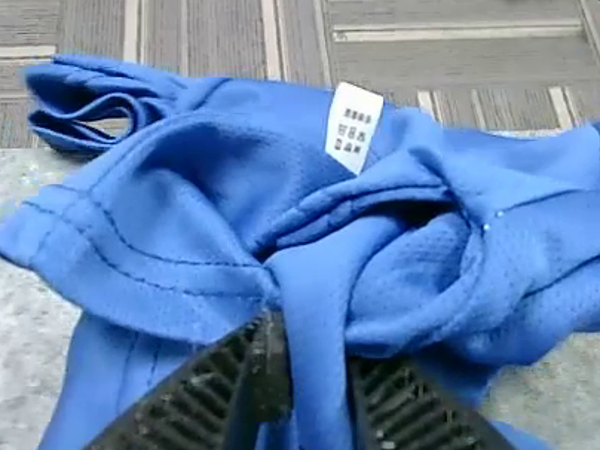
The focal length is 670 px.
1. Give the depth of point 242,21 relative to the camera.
1.121 m
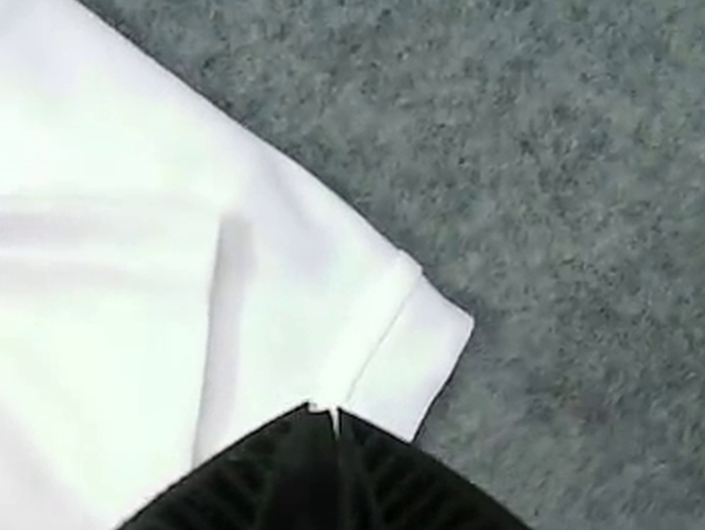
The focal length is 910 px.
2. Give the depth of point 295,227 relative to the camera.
0.227 m
